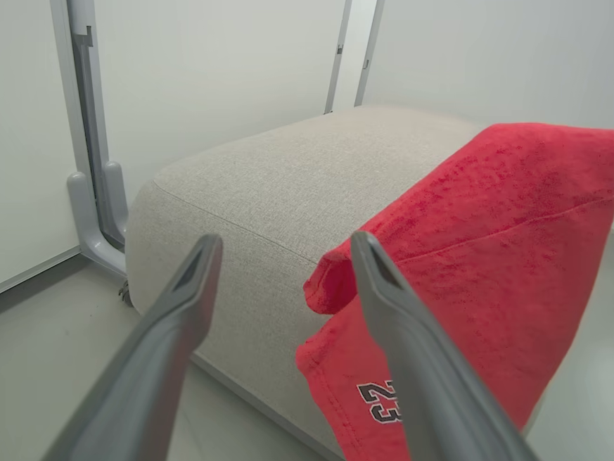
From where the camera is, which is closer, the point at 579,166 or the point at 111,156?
the point at 579,166

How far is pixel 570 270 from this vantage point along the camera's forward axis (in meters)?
0.18

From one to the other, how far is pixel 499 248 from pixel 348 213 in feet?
0.77

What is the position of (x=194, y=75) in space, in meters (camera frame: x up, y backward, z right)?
(0.381, -0.820, -0.275)

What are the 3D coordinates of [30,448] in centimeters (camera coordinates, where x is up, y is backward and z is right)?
(-30.9, -46.5, -38.9)

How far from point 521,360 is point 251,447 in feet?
1.50

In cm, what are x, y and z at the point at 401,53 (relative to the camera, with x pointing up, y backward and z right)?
(67.2, -127.7, 35.9)

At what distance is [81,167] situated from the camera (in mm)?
666

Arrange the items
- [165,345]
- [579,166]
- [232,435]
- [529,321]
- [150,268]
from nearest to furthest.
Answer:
[165,345]
[579,166]
[529,321]
[150,268]
[232,435]

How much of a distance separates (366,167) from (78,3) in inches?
21.95

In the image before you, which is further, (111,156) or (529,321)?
(111,156)

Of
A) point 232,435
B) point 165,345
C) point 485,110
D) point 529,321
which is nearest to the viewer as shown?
point 165,345

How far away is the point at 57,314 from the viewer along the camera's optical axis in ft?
2.18

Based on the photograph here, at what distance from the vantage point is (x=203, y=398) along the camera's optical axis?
0.57 metres

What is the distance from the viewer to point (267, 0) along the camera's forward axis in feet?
3.04

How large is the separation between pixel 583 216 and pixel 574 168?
0.079 feet

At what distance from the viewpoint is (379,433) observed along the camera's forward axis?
0.868ft

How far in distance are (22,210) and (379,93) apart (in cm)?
125.2

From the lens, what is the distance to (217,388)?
589 mm

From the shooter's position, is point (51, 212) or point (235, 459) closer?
point (235, 459)

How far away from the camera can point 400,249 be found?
0.20m

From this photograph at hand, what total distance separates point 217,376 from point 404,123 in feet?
2.15

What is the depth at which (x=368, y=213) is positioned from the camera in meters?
0.42
